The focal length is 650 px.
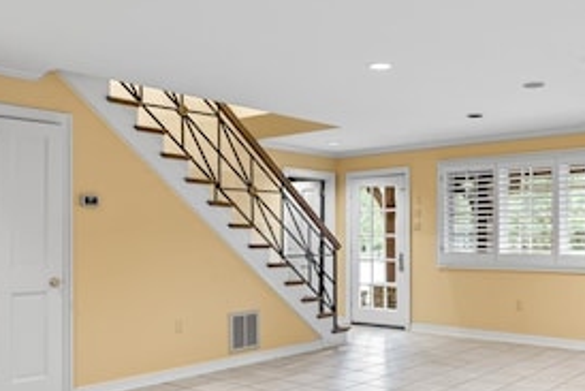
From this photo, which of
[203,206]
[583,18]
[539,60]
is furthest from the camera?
[203,206]

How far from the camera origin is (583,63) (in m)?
4.36

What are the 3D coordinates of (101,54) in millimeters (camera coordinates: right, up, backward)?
(-1235, 921, -4620)

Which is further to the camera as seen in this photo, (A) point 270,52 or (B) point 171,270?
(B) point 171,270

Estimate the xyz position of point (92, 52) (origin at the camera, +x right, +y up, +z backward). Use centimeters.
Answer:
(-128, 92, -457)

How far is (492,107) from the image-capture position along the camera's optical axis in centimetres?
594

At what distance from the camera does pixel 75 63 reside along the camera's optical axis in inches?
191

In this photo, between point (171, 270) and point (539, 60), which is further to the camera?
point (171, 270)

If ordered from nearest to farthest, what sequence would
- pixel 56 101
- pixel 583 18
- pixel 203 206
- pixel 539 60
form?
1. pixel 583 18
2. pixel 539 60
3. pixel 56 101
4. pixel 203 206

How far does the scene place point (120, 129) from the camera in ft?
18.3

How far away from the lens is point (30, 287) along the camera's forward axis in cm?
500

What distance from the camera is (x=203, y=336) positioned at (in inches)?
242

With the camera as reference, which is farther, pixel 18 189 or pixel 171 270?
pixel 171 270

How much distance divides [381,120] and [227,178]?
6.75ft

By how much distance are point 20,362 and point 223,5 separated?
3031 millimetres

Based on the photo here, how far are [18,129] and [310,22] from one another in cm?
246

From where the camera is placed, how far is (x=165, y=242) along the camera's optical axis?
590 centimetres

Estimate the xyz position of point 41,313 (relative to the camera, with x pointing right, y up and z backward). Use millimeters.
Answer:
(-1817, -885, -5045)

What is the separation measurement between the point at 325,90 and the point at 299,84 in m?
0.28

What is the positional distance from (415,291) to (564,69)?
4.43 meters

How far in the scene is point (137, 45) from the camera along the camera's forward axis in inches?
173

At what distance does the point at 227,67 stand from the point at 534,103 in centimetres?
279

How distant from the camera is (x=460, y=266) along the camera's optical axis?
310 inches
